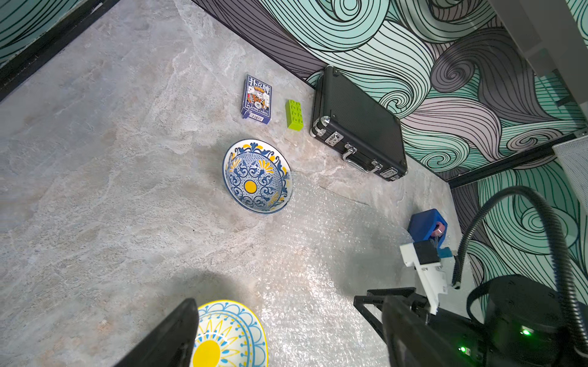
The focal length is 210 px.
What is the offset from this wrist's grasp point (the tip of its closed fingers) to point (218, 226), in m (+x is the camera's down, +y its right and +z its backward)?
(0.007, -0.110, -0.222)

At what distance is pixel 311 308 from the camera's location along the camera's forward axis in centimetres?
34.4

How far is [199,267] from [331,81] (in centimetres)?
47.4

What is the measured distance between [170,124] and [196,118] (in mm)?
44

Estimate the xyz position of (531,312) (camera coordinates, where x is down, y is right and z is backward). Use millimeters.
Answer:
(115, 235, -199)

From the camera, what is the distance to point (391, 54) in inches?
20.83

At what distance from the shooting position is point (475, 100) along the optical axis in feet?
1.977

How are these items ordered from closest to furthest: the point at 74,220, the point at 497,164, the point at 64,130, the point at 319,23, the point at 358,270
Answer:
the point at 74,220
the point at 64,130
the point at 358,270
the point at 319,23
the point at 497,164

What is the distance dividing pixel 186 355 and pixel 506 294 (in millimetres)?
309

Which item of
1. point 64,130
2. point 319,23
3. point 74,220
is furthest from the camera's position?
point 319,23

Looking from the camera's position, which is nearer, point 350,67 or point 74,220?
point 74,220

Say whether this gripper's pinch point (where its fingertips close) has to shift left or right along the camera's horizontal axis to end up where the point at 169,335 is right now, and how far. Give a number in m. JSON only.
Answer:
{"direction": "left", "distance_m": 0.042}

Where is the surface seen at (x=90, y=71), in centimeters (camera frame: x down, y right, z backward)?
(-15.9, -29.4, -30.2)

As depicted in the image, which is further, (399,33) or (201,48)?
(399,33)

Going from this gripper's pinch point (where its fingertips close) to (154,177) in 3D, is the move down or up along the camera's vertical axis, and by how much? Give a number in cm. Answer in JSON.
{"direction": "up", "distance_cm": 6.3}

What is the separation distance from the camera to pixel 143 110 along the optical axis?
1.048ft

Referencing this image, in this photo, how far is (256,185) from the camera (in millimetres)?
373

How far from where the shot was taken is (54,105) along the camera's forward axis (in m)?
0.268

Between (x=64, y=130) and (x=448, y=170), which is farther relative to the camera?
(x=448, y=170)

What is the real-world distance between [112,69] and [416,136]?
33.25 inches

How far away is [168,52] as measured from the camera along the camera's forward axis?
38.2 cm

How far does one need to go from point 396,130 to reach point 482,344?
1.591 ft

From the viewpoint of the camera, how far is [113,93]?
30.7 cm

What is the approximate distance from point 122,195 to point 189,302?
25.7 centimetres

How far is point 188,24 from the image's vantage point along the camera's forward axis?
0.432 meters

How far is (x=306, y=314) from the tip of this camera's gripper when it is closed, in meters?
0.283

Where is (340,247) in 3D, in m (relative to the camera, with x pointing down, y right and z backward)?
(0.118, 0.103, -0.418)
